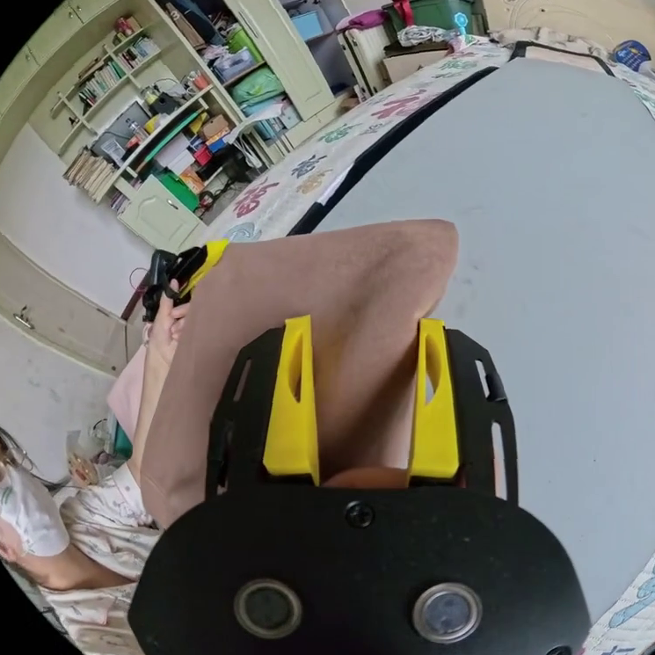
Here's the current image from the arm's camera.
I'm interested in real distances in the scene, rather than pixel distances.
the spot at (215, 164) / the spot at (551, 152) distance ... 103.5 inches
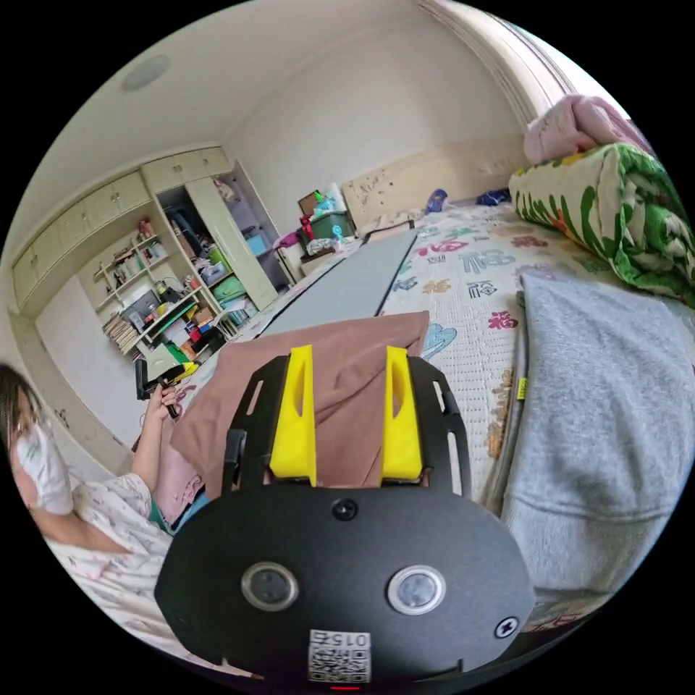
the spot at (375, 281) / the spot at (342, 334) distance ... 12.7 inches
